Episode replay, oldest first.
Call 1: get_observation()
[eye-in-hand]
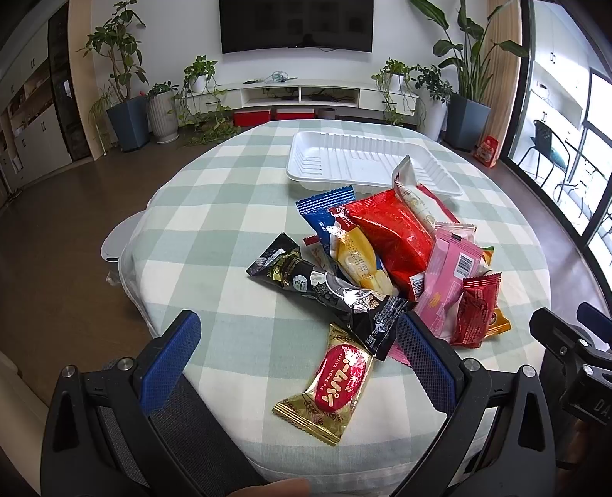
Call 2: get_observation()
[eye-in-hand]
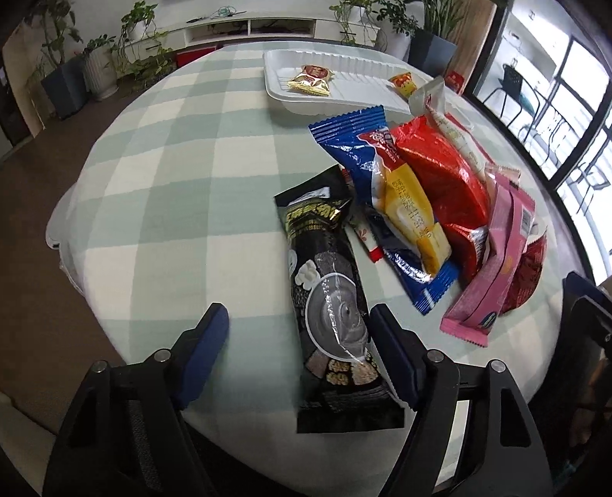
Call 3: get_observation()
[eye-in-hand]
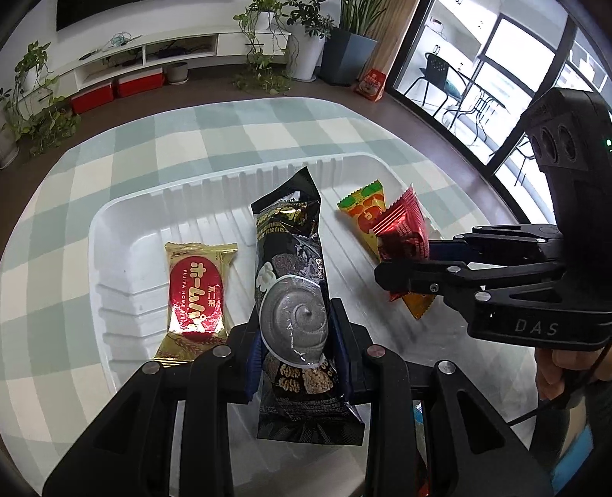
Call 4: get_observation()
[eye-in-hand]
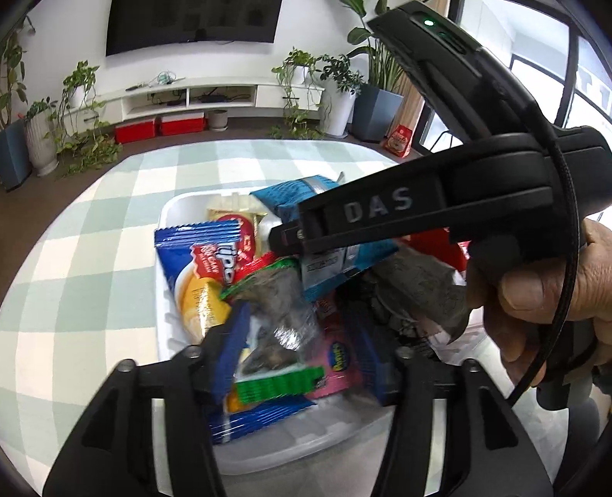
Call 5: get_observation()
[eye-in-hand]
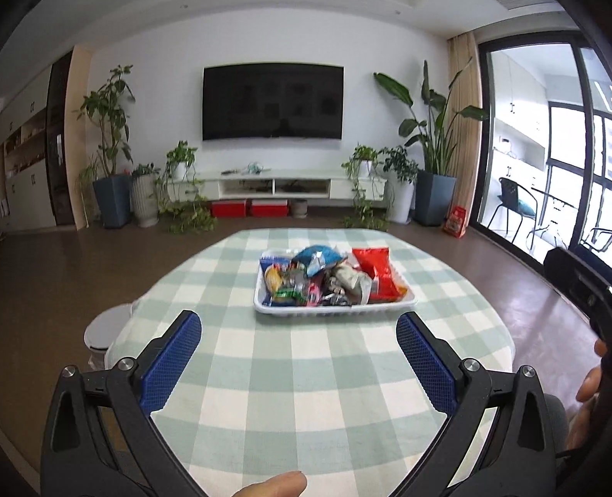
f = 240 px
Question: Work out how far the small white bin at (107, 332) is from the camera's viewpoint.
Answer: around 47.4 centimeters

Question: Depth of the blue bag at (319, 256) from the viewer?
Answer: around 44.8 centimeters

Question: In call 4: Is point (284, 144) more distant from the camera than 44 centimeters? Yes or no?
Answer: no

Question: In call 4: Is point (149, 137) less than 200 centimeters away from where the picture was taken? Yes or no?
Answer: yes

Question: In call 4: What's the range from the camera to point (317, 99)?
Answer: around 160.2 centimeters

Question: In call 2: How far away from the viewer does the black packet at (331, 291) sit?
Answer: around 11.9 centimeters

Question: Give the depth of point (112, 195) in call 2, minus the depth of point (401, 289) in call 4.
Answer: 3.8 centimeters

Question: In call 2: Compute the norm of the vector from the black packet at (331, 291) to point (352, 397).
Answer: around 5.5 centimeters

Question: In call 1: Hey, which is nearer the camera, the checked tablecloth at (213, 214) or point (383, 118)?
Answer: the checked tablecloth at (213, 214)

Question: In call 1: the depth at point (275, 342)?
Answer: around 20.6 centimeters

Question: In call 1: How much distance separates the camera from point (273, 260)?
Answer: around 25.0 centimeters

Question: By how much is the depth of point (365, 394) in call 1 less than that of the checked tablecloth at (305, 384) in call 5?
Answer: 9.8 centimeters

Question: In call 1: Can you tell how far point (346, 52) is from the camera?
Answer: around 160.9 centimeters

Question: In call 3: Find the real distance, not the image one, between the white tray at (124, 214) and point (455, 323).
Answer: around 30.2 centimeters

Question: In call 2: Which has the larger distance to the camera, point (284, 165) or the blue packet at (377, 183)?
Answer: point (284, 165)

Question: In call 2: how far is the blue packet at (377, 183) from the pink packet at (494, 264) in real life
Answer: around 10.4 centimeters

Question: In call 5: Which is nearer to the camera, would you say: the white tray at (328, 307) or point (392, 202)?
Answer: the white tray at (328, 307)

